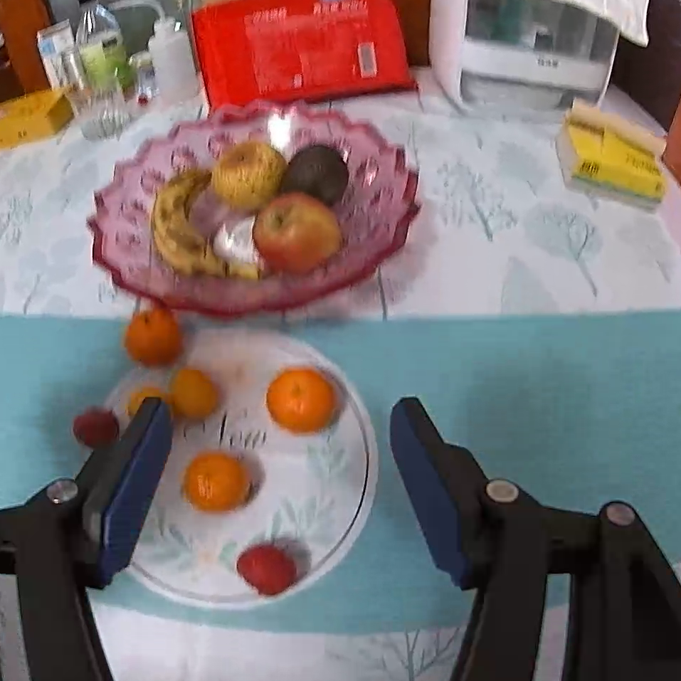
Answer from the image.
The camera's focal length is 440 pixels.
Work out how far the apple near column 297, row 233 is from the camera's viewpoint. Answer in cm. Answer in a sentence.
From the viewpoint of this photo, the apple near column 297, row 233 is 32.1 centimetres away.

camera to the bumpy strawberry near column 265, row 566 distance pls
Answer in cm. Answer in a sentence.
Relative to the camera, the bumpy strawberry near column 265, row 566 sits at a depth of 20.7 centimetres.

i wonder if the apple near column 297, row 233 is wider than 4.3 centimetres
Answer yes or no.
Yes

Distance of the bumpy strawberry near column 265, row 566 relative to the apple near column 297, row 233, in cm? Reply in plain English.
Straight-line distance, the apple near column 297, row 233 to the bumpy strawberry near column 265, row 566: 22.8 centimetres.

